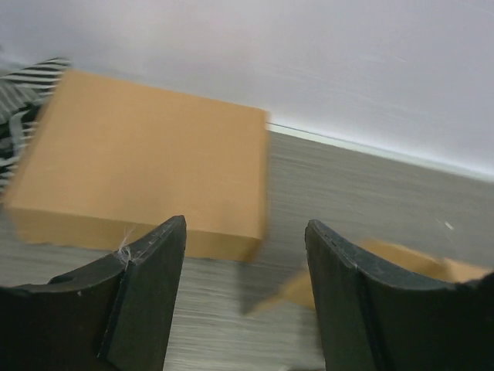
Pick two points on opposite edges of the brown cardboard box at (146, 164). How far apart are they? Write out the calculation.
True span ~ 25.6 cm
Opposite edges: (25, 153), (266, 176)
Apparent span = sqrt((266 - 25)**2 + (176 - 153)**2) = 242 px
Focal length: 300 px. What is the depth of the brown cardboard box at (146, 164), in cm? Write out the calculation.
Depth = focal length * true span / apparent span = 300 * 25.6 / 242 = 31.7 cm
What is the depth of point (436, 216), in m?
0.483
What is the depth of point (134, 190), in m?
0.317
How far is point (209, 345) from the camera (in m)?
0.325
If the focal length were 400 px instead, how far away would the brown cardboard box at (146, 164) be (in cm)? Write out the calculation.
Depth = focal length * true span / apparent span = 400 * 25.6 / 242 = 42.3 cm
